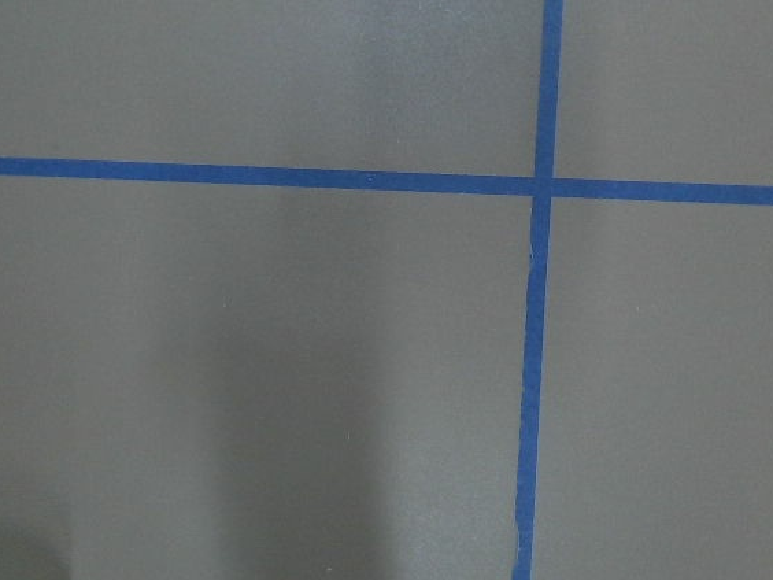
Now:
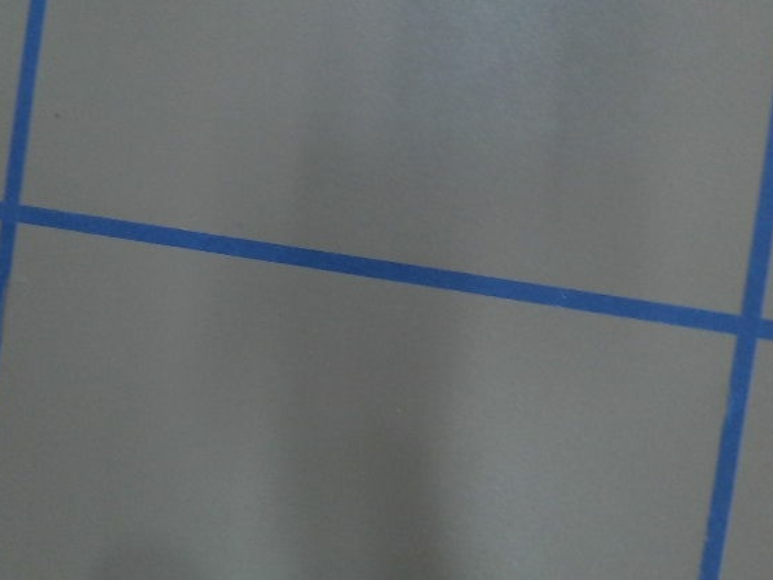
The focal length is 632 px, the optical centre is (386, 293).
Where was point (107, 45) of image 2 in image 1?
out of view
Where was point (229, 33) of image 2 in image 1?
out of view
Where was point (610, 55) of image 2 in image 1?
out of view
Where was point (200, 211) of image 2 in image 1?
out of view
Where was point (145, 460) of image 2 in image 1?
out of view
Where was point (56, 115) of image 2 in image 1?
out of view
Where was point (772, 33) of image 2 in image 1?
out of view
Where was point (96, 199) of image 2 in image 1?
out of view
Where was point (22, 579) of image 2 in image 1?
out of view
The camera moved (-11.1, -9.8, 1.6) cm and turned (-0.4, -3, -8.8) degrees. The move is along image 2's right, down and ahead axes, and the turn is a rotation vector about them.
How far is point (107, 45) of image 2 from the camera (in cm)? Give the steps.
Match in image 1: out of view, so can't triangulate
Depth ≈ 35.7 cm
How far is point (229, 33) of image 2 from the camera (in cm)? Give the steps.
Match in image 1: out of view, so can't triangulate
Depth ≈ 35.0 cm
